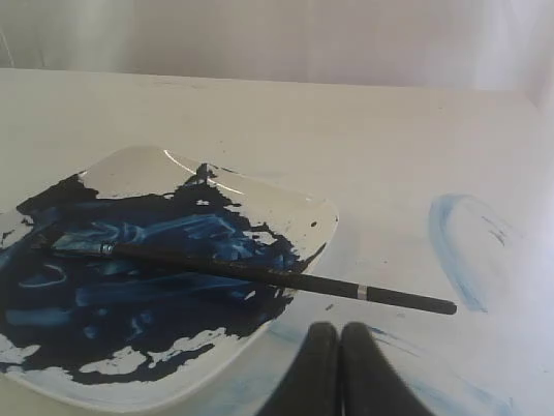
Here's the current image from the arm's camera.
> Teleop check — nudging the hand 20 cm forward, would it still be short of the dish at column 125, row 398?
no
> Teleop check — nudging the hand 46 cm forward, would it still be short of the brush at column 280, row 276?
no
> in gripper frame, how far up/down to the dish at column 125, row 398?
Move the gripper 10.6 cm down.
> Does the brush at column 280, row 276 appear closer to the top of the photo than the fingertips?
Yes.
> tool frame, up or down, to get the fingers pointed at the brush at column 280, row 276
It's down.
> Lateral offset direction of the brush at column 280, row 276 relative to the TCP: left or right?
Left, that's it.
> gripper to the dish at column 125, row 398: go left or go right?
Left, judging by the image.
